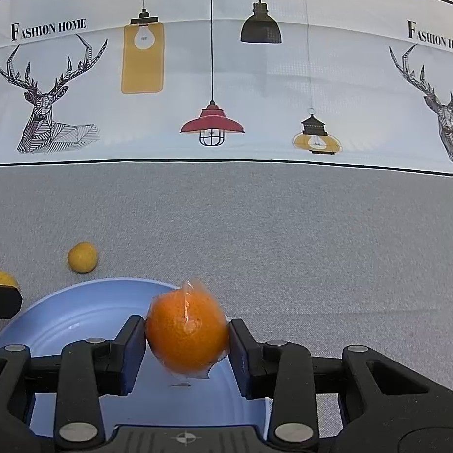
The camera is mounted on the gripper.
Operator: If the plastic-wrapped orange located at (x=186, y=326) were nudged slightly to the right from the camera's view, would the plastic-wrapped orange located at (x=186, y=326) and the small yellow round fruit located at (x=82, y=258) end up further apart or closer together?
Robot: further apart
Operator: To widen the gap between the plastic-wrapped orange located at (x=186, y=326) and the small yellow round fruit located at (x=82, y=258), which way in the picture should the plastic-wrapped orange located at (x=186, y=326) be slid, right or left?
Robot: right
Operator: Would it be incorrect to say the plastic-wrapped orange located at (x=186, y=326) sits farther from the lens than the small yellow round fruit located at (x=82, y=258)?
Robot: yes
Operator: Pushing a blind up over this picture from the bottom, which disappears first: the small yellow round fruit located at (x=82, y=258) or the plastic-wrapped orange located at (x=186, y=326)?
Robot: the plastic-wrapped orange
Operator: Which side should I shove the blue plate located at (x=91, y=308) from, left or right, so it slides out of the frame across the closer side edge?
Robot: right
